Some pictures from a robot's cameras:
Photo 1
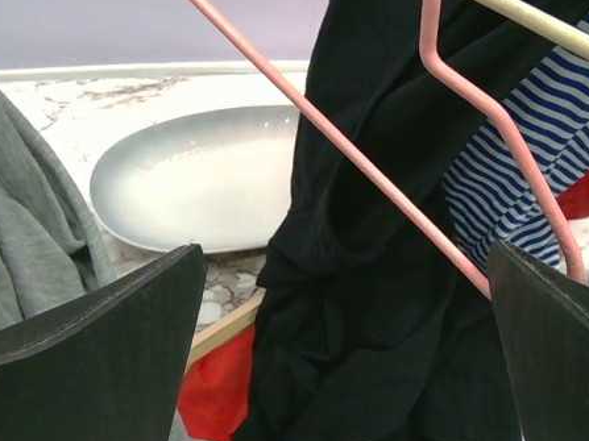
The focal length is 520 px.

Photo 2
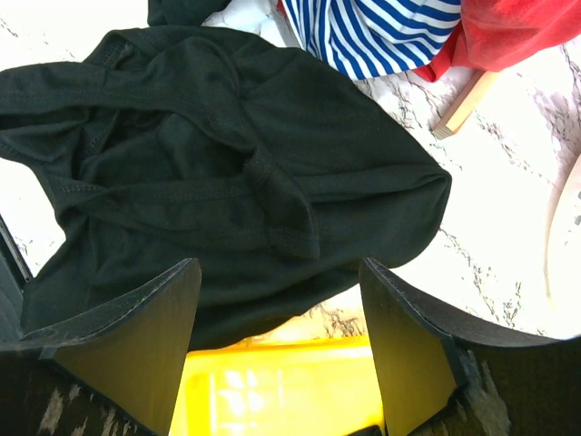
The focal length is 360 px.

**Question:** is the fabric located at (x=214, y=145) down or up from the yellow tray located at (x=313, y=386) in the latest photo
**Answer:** up

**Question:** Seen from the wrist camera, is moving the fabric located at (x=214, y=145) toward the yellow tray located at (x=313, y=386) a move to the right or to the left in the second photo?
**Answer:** right

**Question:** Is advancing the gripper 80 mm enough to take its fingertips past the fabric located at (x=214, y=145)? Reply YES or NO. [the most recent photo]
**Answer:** NO

